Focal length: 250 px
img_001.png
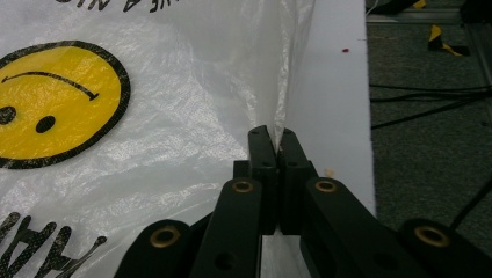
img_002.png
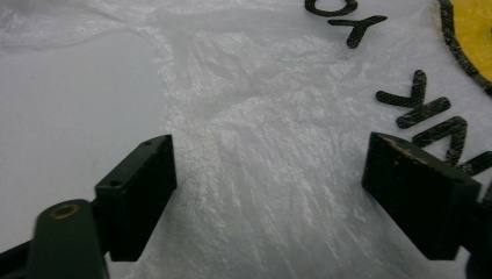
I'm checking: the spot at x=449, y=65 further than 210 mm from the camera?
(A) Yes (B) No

(B)

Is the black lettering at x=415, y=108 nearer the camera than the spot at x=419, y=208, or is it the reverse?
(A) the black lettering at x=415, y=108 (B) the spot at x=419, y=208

(B)

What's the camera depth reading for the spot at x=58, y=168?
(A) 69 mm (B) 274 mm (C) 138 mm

(C)

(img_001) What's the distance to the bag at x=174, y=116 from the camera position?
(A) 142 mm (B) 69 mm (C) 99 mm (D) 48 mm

(A)

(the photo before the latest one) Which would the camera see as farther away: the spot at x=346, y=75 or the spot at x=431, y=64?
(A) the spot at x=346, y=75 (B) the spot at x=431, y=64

(B)

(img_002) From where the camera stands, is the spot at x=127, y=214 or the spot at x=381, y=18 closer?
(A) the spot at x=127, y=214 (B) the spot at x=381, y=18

(A)

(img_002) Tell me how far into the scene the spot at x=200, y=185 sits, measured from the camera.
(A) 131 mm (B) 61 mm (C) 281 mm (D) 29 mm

(A)

